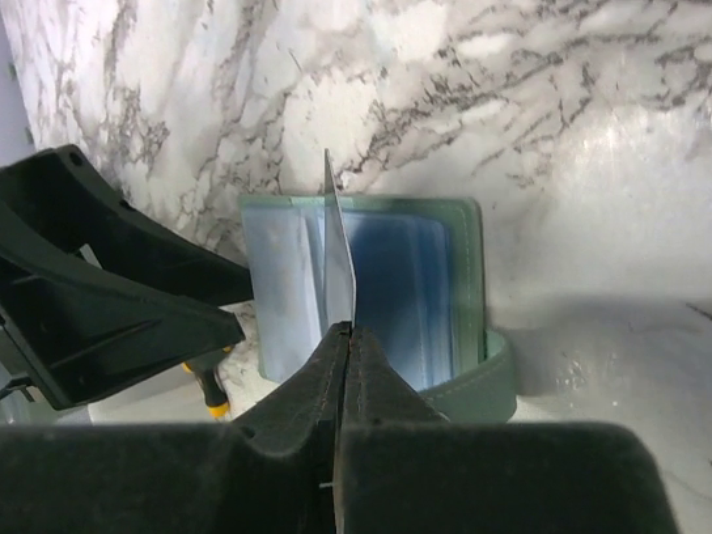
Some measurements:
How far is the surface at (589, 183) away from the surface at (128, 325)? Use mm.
From the surface at (589, 183) to the surface at (128, 325) it is 196 millimetres.
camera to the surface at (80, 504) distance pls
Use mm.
Relative to the camera, the surface at (80, 504) sits at a depth of 31 millimetres.
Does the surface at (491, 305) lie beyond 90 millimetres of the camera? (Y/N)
Y.
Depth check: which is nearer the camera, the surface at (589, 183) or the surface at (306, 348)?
Of the surface at (306, 348) and the surface at (589, 183), the one nearer the lens is the surface at (589, 183).
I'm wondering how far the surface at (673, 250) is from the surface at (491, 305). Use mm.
The actual distance between the surface at (491, 305) and the surface at (673, 250) is close to 58 millimetres.
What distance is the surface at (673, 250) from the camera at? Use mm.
From where the picture was taken, the surface at (673, 250) is about 116 millimetres away.
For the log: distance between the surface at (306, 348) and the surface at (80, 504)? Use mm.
The segment joining the surface at (306, 348) and the surface at (80, 504) has a length of 216 millimetres.
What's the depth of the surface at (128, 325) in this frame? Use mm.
Relative to the camera, the surface at (128, 325) sits at a depth of 230 millimetres.
